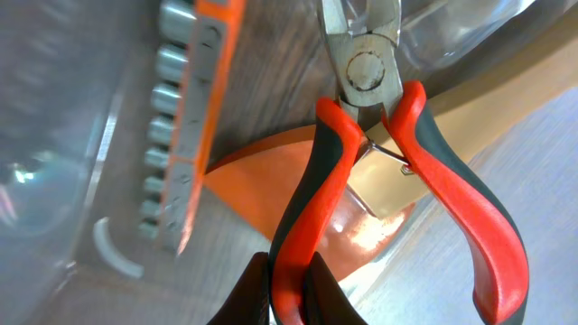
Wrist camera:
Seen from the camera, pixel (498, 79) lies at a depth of 10 cm.
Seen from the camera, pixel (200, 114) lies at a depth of 11 cm.
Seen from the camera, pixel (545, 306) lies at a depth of 21 cm.
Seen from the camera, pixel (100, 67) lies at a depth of 11 cm.
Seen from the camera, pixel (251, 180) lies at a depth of 13 cm.
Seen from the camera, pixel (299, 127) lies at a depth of 13 cm.
